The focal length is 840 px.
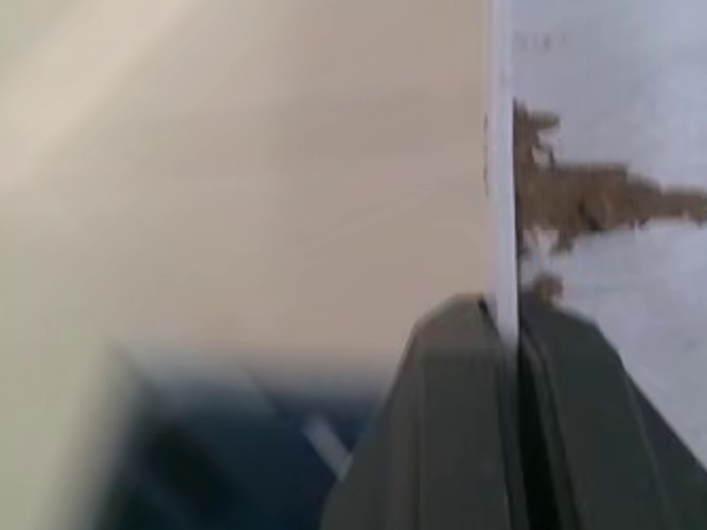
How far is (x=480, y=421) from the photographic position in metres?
0.07

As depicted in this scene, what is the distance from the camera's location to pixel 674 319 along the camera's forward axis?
0.11 metres

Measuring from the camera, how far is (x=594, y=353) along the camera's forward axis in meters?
0.07

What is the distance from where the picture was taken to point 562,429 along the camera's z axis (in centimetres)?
6.7

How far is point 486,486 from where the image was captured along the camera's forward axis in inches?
2.47

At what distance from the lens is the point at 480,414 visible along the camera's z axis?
2.70 inches

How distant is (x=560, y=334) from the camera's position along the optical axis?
3.05 inches
